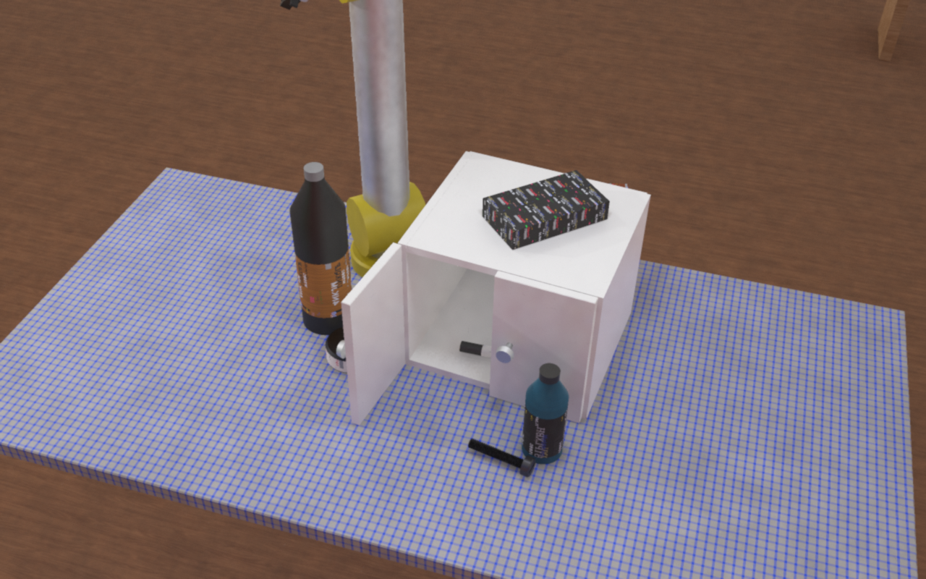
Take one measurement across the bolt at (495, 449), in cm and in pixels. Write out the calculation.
True size ≈ 10.5 cm
Endpoints: (472, 438), (533, 469)
Size in pixels = √((533 − 472)² + (469 − 438)²) = 68 px
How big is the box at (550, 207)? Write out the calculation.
True size ≈ 17.7 cm
Endpoints: (491, 225), (600, 193)
Size in pixels = √((600 − 491)² + (225 − 193)²) = 114 px
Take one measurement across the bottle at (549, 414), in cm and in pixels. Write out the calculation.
True size ≈ 6.0 cm
Endpoints: (524, 411), (566, 416)
Size in pixels = √((566 − 524)² + (416 − 411)²) = 42 px
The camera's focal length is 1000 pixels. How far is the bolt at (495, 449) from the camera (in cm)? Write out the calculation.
Depth = focal length × true size ÷ size in pixels = 1000 × 10.5 ÷ 68 = 154.4 cm
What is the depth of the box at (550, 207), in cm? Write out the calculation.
Depth = focal length × true size ÷ size in pixels = 1000 × 17.7 ÷ 114 = 155.3 cm
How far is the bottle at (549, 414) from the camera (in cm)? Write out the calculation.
Depth = focal length × true size ÷ size in pixels = 1000 × 6.0 ÷ 42 = 142.9 cm
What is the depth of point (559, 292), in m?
1.41
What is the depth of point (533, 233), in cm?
147.7
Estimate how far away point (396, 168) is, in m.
1.68
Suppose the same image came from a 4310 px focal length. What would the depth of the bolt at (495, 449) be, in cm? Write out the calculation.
Depth = focal length × true size ÷ size in pixels = 4310 × 10.5 ÷ 68 = 665.5 cm
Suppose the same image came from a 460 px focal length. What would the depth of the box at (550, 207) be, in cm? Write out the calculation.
Depth = focal length × true size ÷ size in pixels = 460 × 17.7 ÷ 114 = 71.4 cm
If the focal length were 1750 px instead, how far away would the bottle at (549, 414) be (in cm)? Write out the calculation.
Depth = focal length × true size ÷ size in pixels = 1750 × 6.0 ÷ 42 = 250.0 cm
